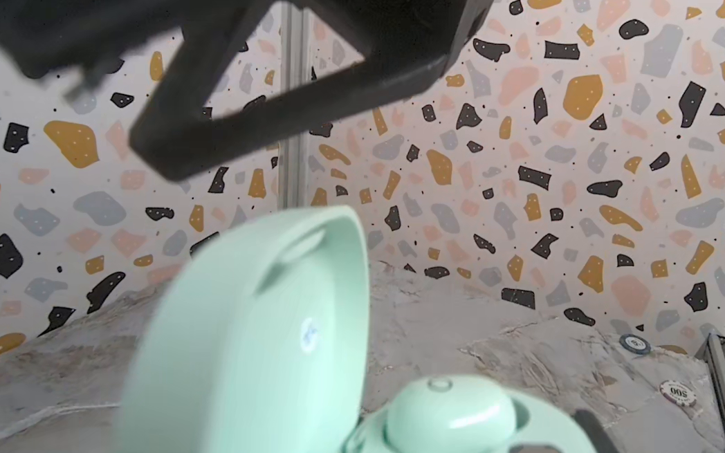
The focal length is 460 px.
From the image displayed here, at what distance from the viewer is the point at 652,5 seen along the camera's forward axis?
54.0 cm

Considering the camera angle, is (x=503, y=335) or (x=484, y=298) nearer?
(x=503, y=335)

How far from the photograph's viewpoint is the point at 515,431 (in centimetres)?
7.3

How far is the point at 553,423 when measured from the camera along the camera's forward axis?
74mm

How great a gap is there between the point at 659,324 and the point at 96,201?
78.0 cm

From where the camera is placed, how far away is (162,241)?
28.91 inches

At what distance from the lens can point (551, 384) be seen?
51.7cm

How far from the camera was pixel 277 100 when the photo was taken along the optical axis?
0.123 metres

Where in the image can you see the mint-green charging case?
[243, 390]

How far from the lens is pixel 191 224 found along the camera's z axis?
2.509ft

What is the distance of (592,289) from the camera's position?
68.4cm

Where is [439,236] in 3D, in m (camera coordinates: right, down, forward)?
(0.137, 0.016, 0.798)

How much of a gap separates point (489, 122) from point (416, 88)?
0.610m

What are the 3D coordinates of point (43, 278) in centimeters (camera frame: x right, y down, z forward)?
(-34.2, 4.8, 61.8)

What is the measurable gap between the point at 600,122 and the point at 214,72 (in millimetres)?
630

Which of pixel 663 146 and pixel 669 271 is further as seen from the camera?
pixel 669 271

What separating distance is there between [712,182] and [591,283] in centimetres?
22.7

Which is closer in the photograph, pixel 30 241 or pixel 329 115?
pixel 329 115
